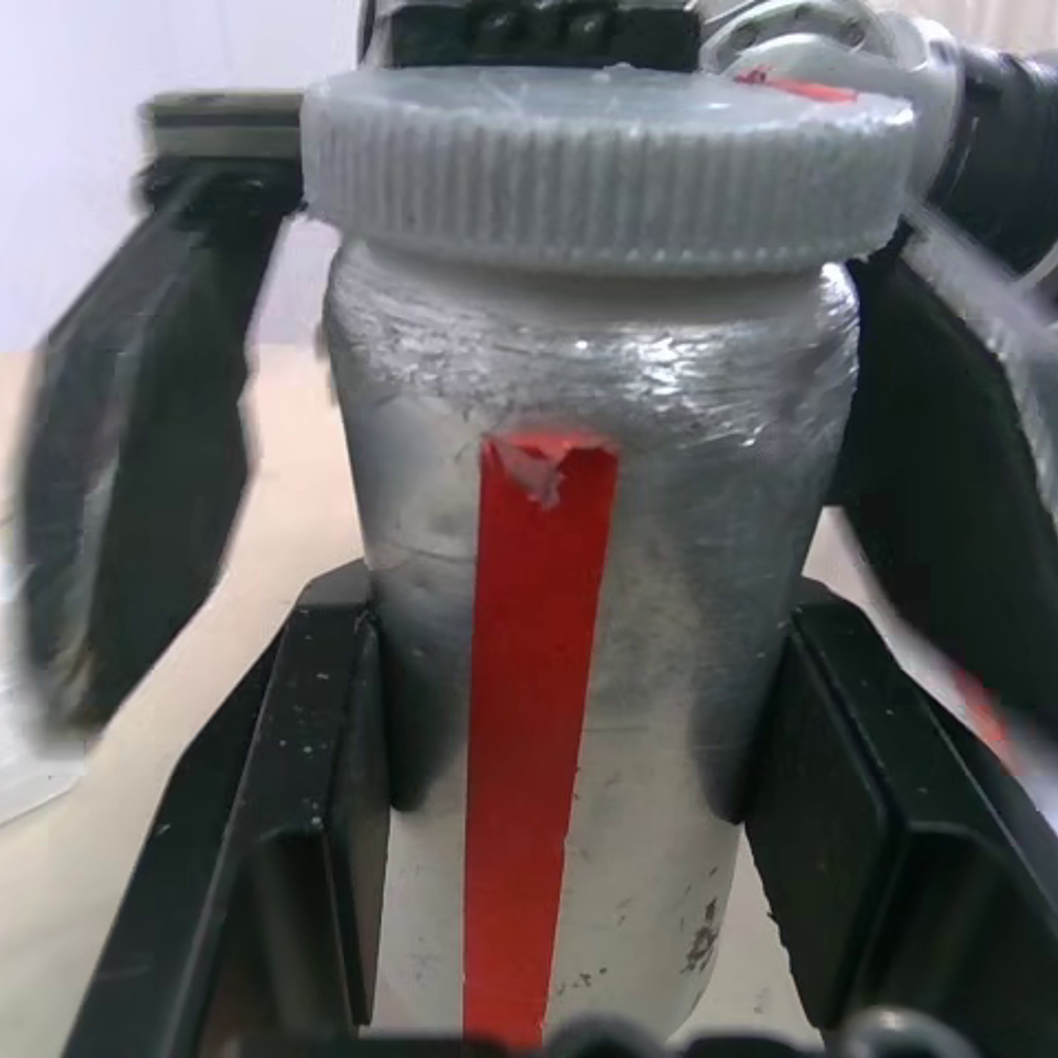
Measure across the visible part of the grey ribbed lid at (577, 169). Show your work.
Actual size: about 4.2 cm
Endpoints: (303, 161), (907, 179)
Size in the image = sqrt((907 - 303)^2 + (179 - 161)^2) = 604 px
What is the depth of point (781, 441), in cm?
6.2
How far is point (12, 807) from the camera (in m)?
0.222
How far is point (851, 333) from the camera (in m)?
0.064
